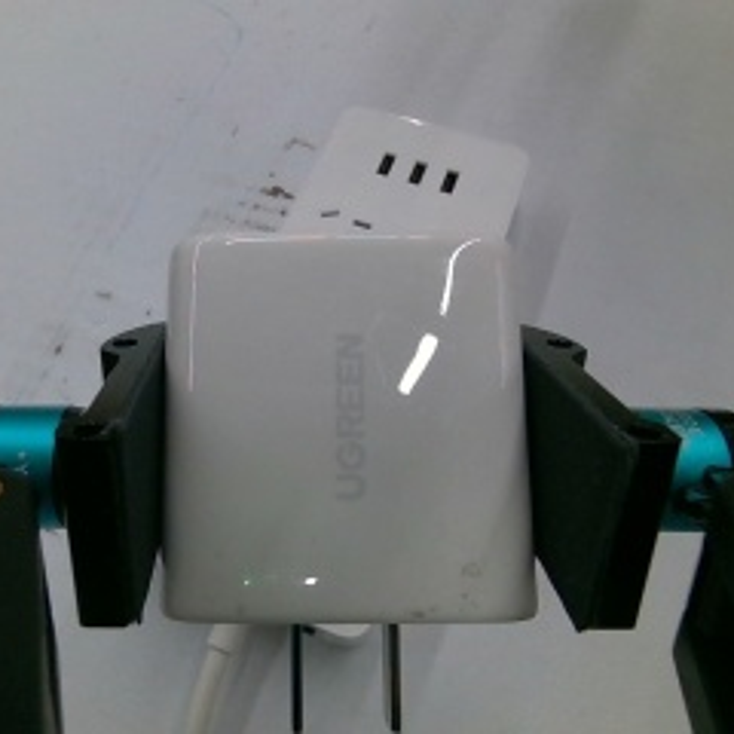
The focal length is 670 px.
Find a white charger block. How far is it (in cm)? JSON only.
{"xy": [350, 506], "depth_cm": 7.4}
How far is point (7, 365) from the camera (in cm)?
28.3
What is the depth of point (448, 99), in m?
0.338
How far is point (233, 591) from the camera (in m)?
0.075
